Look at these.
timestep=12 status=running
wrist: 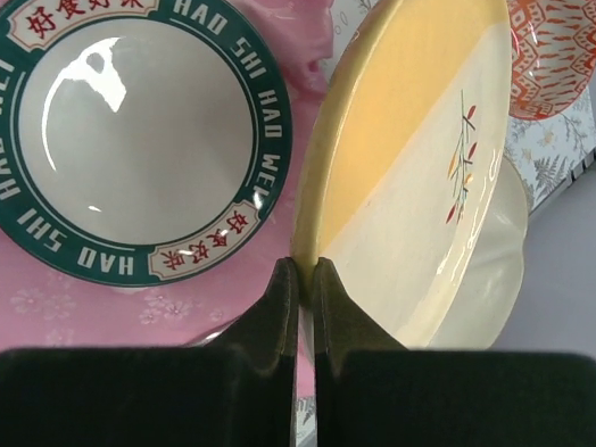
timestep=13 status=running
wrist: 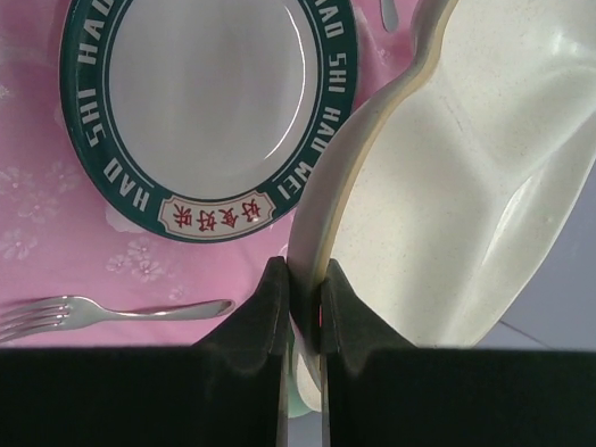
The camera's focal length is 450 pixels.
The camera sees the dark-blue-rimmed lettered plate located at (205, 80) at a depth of 27 centimeters.
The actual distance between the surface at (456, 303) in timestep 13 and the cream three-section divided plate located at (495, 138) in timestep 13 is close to 8 centimeters.
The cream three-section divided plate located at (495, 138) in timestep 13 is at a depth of 18 centimeters.
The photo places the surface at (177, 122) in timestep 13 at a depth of 26 centimeters.
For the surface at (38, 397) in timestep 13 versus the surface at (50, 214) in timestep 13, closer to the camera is the surface at (38, 397) in timestep 13.
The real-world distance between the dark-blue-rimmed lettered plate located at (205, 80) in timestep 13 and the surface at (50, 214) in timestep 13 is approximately 11 centimeters.
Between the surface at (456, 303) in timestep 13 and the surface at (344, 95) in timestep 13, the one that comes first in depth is the surface at (456, 303) in timestep 13.
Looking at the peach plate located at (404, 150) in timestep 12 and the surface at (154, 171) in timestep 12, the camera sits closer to the peach plate located at (404, 150) in timestep 12.
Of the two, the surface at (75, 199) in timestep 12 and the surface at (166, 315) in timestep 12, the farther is the surface at (166, 315) in timestep 12.
